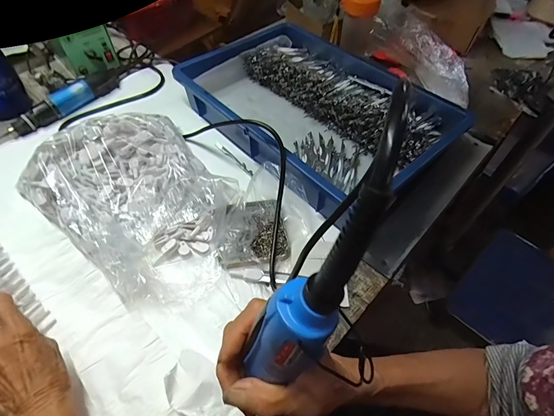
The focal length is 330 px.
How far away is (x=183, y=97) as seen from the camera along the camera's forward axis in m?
0.659

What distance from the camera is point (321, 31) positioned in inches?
29.83

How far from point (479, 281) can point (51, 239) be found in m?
1.153

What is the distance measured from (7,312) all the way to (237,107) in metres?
0.496

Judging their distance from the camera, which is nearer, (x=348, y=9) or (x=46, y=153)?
(x=46, y=153)

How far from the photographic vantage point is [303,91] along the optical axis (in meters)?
0.616

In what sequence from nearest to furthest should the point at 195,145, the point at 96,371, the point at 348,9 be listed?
the point at 96,371 < the point at 195,145 < the point at 348,9

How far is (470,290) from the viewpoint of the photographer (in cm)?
108.1

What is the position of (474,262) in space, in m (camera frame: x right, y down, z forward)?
(0.656, 0.179, 1.110)

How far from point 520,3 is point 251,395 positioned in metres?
1.423

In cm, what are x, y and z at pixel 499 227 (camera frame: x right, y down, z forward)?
(89.1, 7.9, 133.8)

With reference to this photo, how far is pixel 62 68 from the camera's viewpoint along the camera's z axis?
2.441 ft

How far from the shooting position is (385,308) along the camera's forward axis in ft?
3.606

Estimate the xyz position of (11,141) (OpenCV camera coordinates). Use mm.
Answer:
(-465, -117, 586)

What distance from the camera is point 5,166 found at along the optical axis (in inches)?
21.43

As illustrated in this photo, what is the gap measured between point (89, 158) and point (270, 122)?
31.2 centimetres

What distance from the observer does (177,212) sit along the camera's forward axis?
45.5cm

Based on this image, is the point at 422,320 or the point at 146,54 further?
the point at 422,320

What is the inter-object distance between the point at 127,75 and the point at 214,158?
0.304 m

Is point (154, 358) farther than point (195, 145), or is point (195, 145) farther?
point (195, 145)

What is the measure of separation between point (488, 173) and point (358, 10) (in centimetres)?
86.5

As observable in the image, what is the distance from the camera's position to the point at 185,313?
39.6 centimetres

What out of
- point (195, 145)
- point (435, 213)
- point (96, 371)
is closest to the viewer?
point (96, 371)
